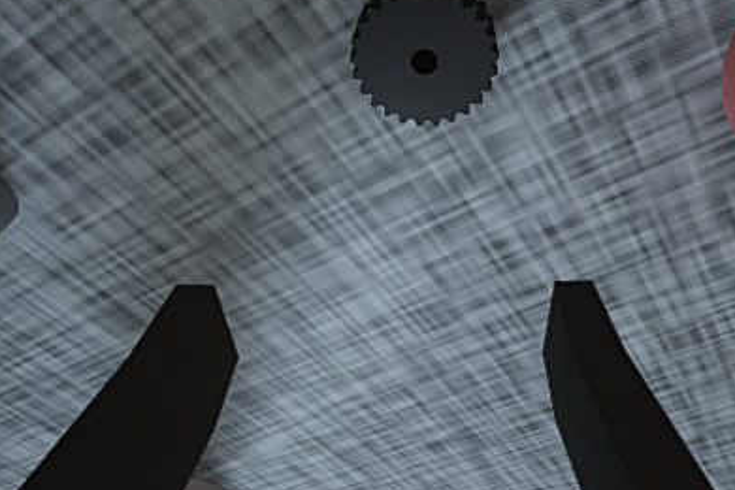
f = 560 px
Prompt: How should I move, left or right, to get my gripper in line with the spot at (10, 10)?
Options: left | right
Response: left

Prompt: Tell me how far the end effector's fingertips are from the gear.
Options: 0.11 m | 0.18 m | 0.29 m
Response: 0.11 m

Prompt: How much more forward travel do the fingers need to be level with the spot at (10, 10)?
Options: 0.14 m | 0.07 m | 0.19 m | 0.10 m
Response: 0.14 m

